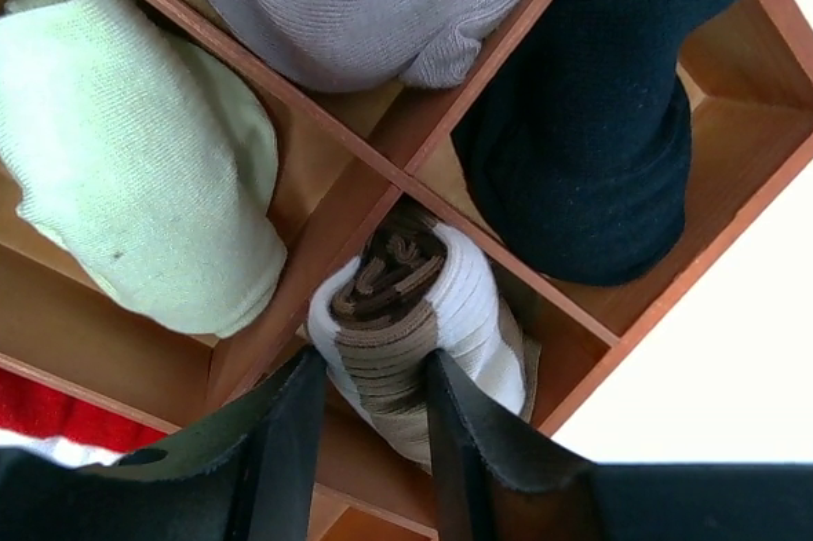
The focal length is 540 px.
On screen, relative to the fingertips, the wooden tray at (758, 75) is higher.
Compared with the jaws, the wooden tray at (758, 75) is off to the right.
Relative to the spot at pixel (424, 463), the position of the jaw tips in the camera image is higher.
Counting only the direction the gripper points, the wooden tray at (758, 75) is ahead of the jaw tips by 6.0 centimeters.
